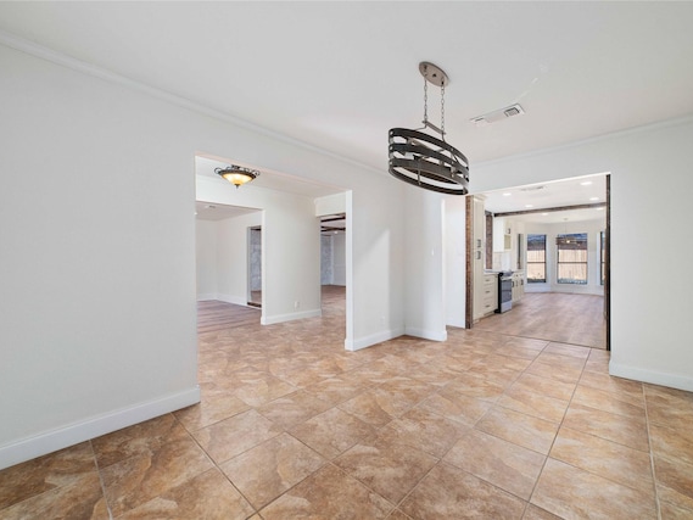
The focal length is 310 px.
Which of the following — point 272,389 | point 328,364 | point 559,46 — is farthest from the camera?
point 328,364

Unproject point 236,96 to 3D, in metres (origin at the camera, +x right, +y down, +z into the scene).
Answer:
(-0.92, -1.37, 2.62)

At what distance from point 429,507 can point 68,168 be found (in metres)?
3.07

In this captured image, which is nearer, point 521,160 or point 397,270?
point 521,160

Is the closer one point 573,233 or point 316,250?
point 316,250

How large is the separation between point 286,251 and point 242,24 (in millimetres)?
4856

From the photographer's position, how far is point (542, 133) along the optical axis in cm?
326

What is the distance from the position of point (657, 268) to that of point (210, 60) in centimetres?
443

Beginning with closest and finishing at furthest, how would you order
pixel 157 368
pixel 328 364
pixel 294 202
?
1. pixel 157 368
2. pixel 328 364
3. pixel 294 202

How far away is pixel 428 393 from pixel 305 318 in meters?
4.12

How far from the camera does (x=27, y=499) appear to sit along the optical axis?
168cm

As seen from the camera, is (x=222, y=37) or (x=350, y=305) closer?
(x=222, y=37)

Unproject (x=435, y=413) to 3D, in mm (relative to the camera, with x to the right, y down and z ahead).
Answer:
(731, 1256, 2491)

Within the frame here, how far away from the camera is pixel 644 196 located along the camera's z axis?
3.09 m

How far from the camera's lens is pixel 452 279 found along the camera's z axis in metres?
5.48

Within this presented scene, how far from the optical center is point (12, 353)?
1.99 m

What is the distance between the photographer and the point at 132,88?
2443 millimetres

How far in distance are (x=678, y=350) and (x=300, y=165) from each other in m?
4.35

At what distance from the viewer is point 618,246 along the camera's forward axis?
3.23 metres

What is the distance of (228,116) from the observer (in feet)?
9.61

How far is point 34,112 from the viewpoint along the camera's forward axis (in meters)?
2.08

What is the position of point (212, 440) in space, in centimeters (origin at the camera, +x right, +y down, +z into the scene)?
(-93, 126, 218)

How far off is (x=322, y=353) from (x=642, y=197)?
403cm
